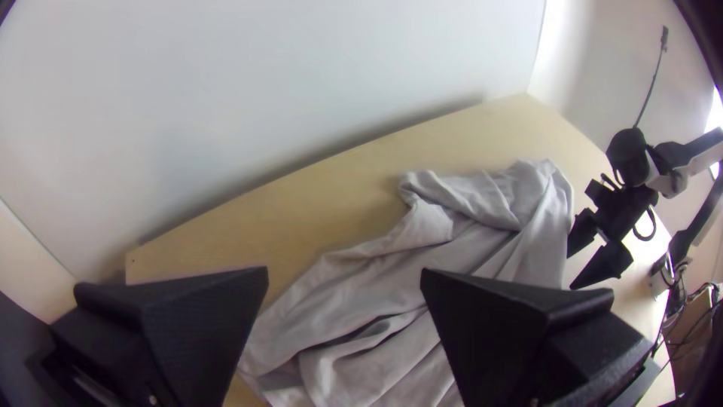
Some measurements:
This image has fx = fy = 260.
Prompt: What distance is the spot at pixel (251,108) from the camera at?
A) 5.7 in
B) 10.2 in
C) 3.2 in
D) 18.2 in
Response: D)

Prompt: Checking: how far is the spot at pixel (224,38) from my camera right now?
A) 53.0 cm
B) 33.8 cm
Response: B)

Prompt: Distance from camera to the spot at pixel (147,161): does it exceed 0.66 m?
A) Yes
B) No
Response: B)

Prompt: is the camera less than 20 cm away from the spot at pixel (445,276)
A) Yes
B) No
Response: A)

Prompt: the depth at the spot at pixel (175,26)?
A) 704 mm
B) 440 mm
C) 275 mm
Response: C)

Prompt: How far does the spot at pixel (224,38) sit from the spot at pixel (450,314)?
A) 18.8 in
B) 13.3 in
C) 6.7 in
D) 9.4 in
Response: A)

